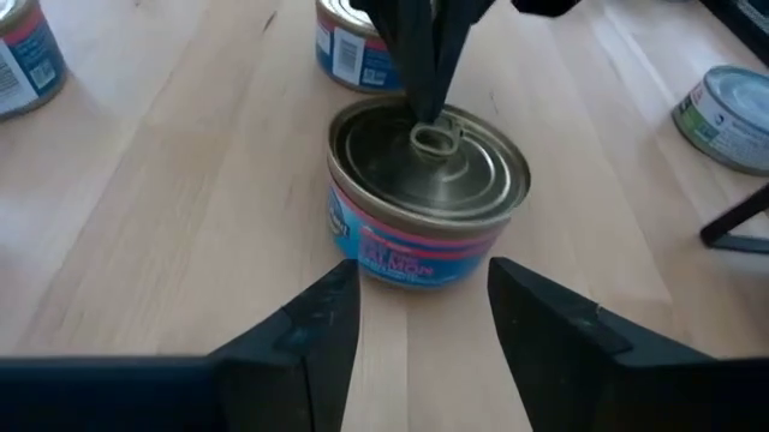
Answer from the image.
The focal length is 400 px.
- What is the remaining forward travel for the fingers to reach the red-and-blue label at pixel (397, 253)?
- approx. 4.2 centimeters
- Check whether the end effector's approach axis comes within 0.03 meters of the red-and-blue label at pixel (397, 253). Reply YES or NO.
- YES
